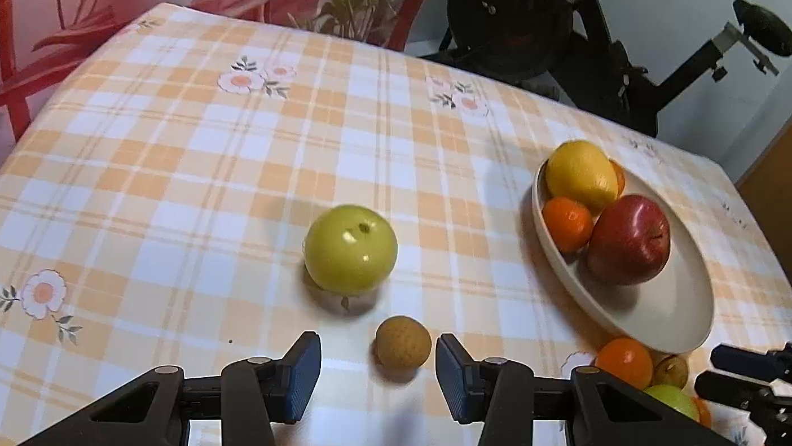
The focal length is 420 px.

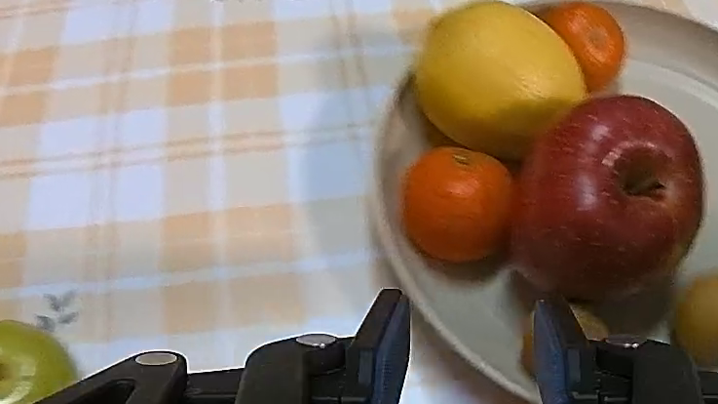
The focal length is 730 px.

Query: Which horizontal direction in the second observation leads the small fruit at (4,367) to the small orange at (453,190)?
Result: Right.
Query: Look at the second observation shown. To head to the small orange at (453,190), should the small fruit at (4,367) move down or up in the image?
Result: Up.
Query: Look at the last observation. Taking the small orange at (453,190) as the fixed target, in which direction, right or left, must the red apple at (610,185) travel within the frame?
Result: Left.
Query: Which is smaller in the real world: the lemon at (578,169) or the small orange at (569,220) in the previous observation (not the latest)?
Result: The small orange.
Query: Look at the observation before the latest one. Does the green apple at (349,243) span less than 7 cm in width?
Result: Yes.
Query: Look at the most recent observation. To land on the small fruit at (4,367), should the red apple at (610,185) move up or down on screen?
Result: Down.
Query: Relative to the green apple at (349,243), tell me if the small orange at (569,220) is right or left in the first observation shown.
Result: Right.
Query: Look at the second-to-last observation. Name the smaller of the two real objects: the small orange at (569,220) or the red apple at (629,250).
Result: The small orange.
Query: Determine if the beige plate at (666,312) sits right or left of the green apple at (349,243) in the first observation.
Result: Right.
